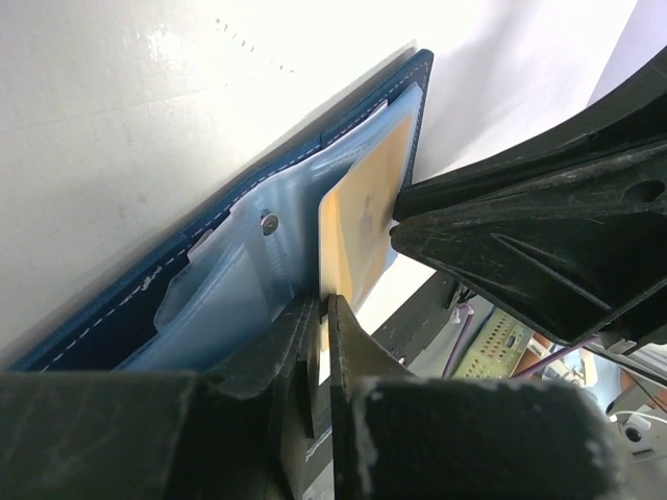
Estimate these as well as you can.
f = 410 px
depth at point (559, 185)	134 mm
measured depth of point (585, 339)	154 mm
distance camera to point (96, 73)	64 mm
camera range to point (640, 57)	517 mm
depth at point (617, 390)	782 mm
sensor-to-point (546, 302) distance	158 mm
point (585, 339) distance from point (373, 322)	119 mm
